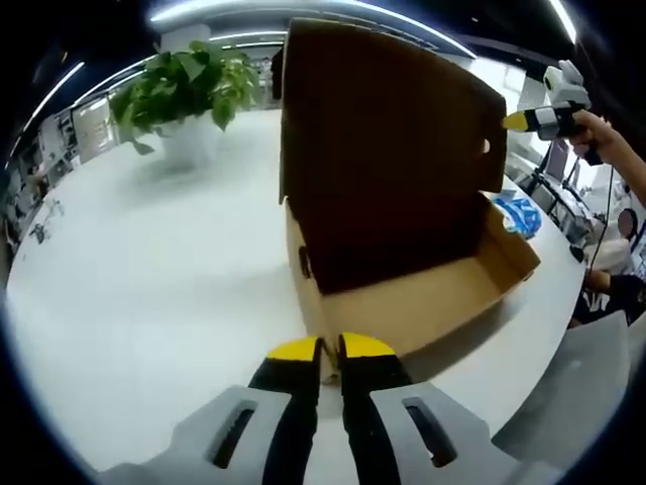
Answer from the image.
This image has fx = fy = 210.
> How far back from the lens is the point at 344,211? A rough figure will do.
It's roughly 8in from the lens.
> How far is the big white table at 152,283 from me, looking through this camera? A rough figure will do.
Depth: 8in.
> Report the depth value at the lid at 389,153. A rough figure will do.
Depth: 7in.
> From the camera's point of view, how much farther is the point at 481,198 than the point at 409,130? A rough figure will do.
The point at 481,198 is 3in farther back.
